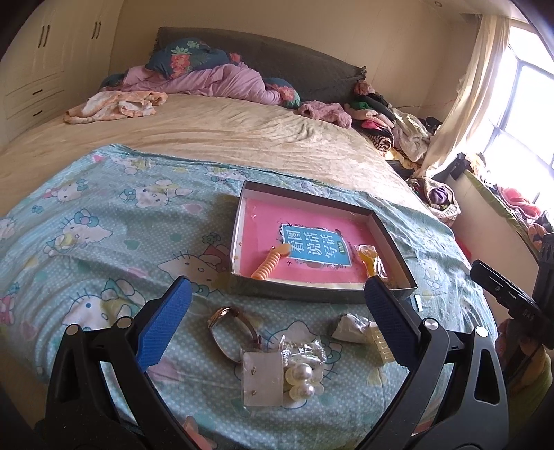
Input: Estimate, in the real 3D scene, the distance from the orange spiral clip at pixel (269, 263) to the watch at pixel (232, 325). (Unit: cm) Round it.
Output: 10 centimeters.
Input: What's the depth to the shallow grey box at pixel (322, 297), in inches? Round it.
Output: 10 inches.
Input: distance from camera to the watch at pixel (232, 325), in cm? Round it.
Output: 22 centimeters.
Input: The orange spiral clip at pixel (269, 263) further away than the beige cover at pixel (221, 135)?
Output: Nope.
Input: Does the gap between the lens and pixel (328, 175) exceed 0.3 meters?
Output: Yep.
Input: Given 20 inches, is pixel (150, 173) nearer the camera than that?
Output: Yep.
